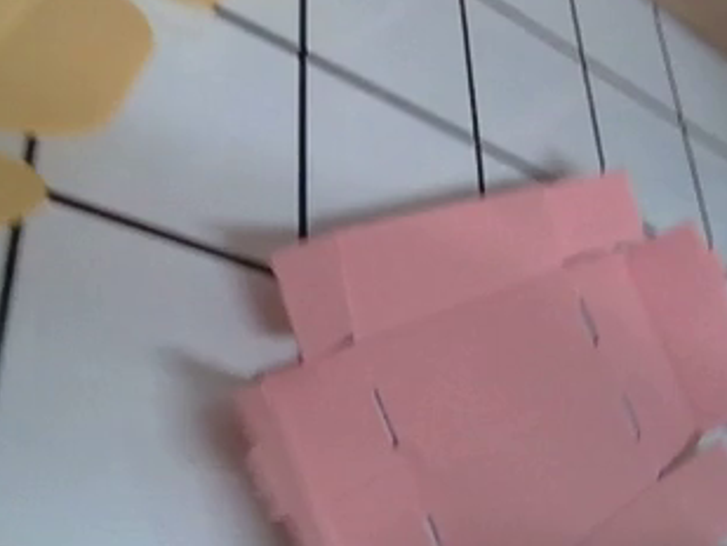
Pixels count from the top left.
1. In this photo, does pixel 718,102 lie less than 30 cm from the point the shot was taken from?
Nope
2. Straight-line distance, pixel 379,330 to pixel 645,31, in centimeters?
roughly 36.8 cm
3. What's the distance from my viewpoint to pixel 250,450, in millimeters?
Looks like 279 mm.
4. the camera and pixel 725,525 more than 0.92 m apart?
Nope
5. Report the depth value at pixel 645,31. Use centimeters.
Around 60.3 cm.
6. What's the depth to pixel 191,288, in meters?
Its depth is about 0.286 m.
